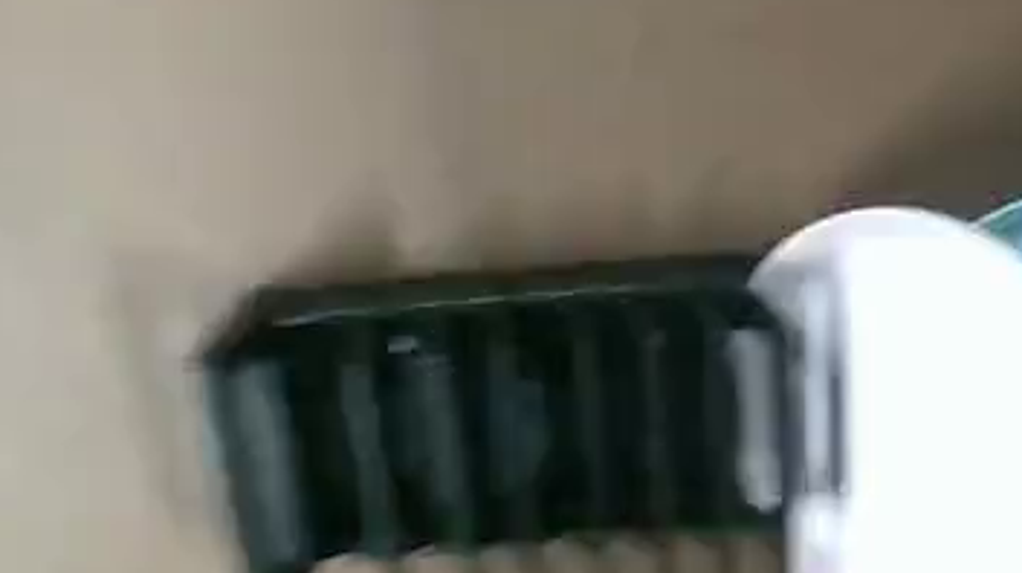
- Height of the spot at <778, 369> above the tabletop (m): 0.053
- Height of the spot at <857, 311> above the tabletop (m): 0.054
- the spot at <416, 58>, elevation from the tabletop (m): 0.000
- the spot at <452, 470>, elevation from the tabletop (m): 0.056
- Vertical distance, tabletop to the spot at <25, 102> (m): 0.000
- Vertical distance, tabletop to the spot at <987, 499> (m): 0.086
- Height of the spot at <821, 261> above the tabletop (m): 0.049
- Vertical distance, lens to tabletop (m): 0.458
